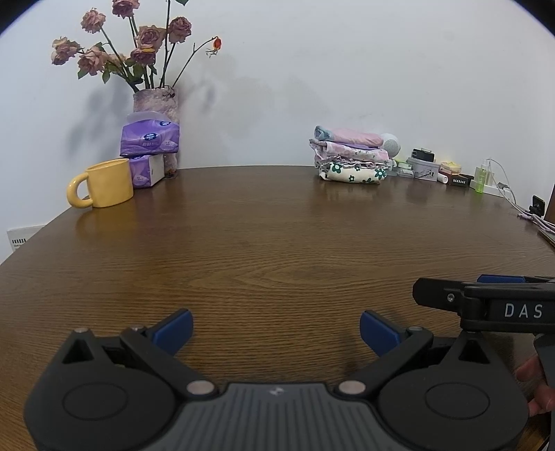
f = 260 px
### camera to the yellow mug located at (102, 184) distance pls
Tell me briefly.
38.9 cm, roughly.

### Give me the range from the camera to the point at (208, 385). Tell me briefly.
I'd say 6.1 cm.

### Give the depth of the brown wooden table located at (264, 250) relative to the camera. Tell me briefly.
The brown wooden table located at (264, 250) sits about 28.1 cm away.

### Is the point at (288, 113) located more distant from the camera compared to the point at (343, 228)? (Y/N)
Y.

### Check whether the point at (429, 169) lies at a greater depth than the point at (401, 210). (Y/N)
Y.

